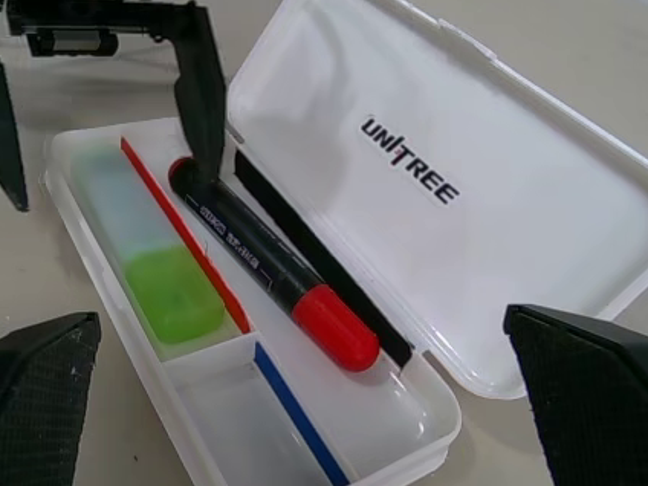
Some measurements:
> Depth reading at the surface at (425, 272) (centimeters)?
The depth is 22.6 cm.
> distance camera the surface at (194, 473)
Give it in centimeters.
Roughly 17.1 cm.
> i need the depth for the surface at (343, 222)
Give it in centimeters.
The depth is 25.3 cm.
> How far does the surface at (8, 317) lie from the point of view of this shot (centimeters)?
20.6 cm from the camera.
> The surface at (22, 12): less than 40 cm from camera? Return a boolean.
True
